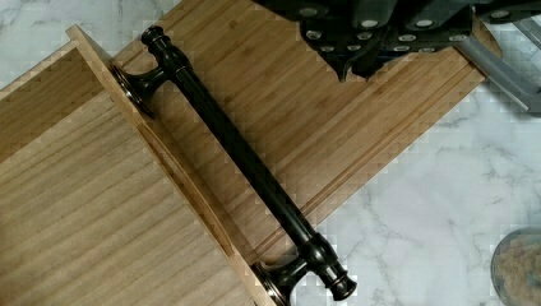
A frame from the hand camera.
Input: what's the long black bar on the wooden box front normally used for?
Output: pulling the drawer open
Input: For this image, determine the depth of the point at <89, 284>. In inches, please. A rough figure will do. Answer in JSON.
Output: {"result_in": 16}
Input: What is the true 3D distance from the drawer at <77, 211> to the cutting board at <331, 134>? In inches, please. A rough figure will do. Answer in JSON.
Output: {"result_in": 11}
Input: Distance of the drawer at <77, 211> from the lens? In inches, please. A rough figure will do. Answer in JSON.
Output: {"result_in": 17}
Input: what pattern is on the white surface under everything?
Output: grey marble veining
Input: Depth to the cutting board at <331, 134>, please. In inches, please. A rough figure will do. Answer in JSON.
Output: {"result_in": 17}
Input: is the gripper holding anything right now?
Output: No, the gripper doesn't appear to be holding anything.
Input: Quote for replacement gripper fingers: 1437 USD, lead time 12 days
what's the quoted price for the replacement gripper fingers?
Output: The quoted price is 1437 USD.
